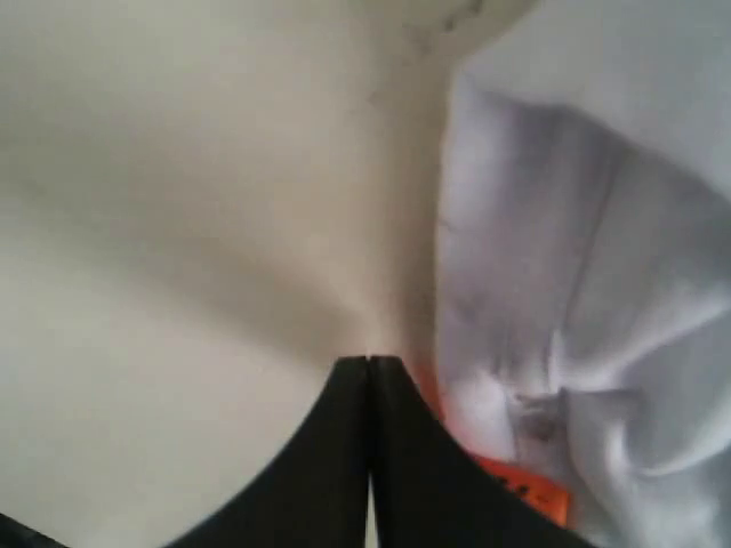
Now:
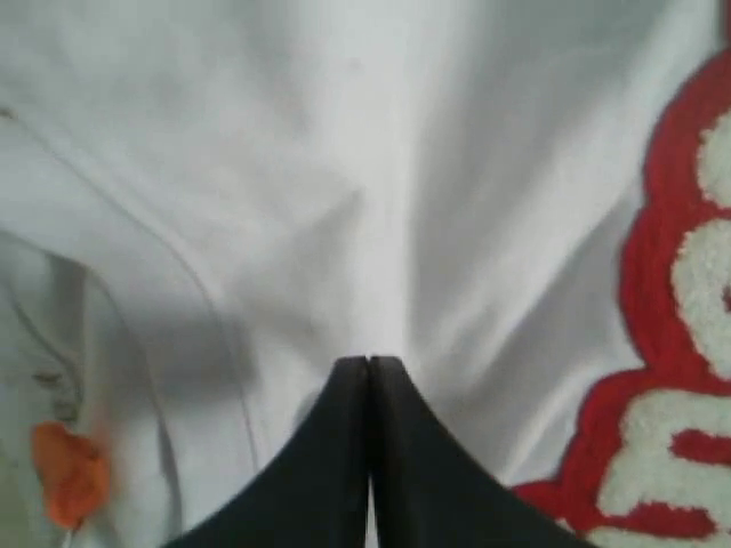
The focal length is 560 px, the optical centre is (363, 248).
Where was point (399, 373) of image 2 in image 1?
on the gripper
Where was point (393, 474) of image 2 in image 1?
on the gripper
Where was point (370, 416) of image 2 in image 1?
on the gripper
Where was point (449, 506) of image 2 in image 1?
on the gripper
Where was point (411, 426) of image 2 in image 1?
on the gripper
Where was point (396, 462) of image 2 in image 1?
on the gripper
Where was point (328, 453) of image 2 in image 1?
on the gripper
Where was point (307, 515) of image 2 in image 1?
on the gripper
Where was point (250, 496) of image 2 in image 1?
on the gripper
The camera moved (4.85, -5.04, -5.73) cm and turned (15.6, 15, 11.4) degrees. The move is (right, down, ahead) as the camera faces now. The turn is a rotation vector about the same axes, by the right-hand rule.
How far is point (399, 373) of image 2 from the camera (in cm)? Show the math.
Same point in image 1: it moves with the camera, so can't triangulate
Estimated depth ~ 10.6 cm
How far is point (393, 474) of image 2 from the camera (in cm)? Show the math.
Same point in image 1: it moves with the camera, so can't triangulate
Estimated depth ~ 7.5 cm
